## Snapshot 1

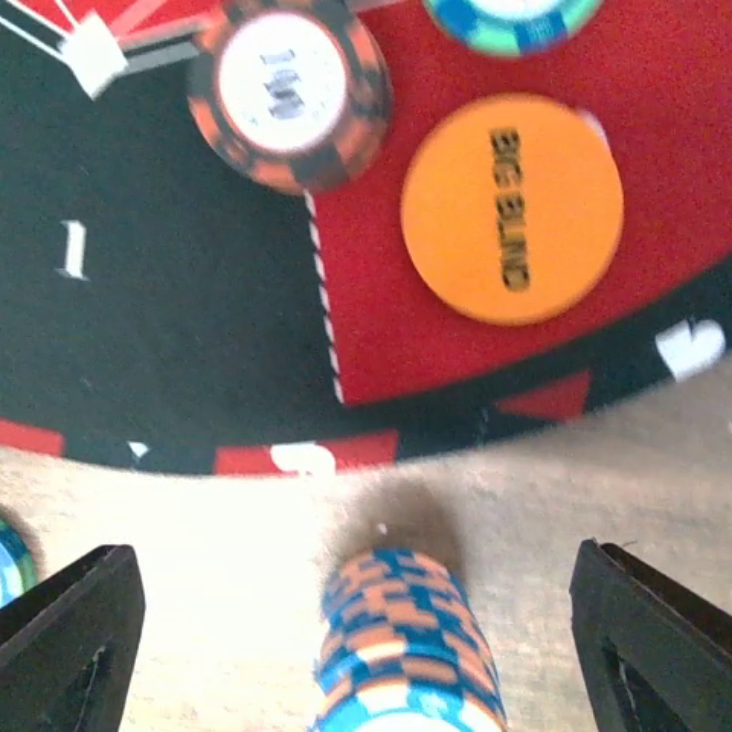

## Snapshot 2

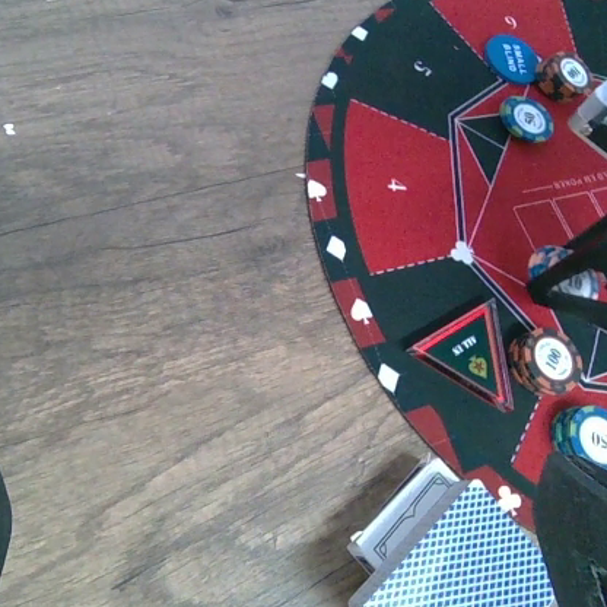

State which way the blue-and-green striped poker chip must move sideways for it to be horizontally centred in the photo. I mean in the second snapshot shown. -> left
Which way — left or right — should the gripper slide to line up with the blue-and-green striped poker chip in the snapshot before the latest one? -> right
